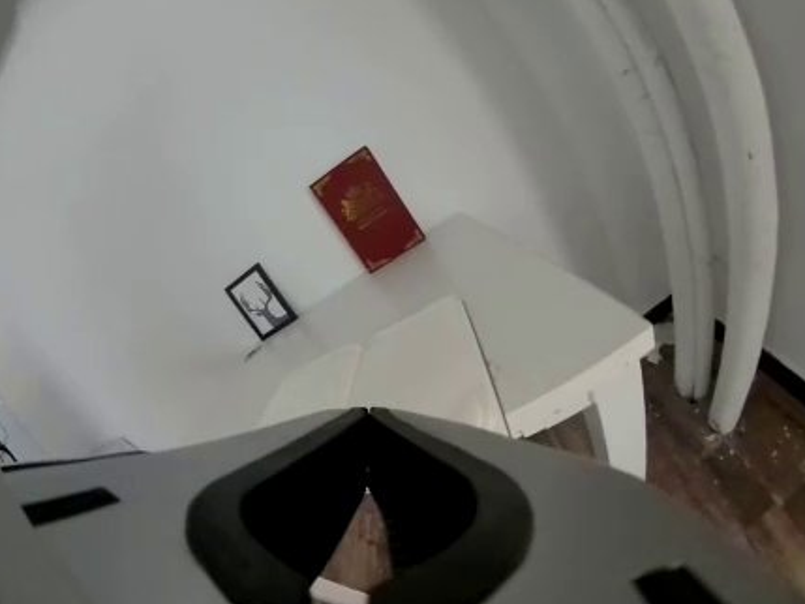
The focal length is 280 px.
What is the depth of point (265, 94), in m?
0.630
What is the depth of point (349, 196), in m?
0.667
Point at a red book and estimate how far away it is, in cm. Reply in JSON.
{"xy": [357, 194], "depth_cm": 66.5}
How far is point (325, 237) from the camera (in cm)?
74.6
